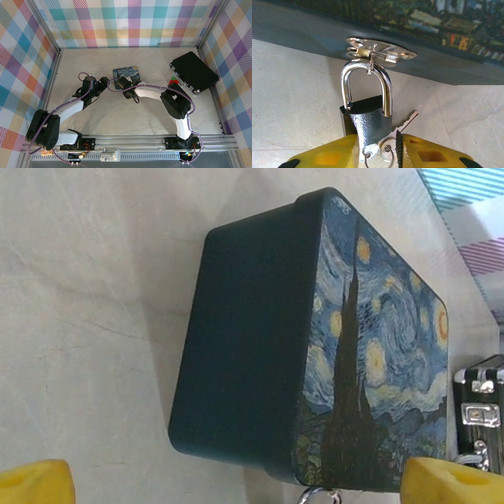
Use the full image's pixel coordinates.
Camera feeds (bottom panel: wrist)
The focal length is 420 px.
tool tip to the tin seen at 250,343:
4 inches
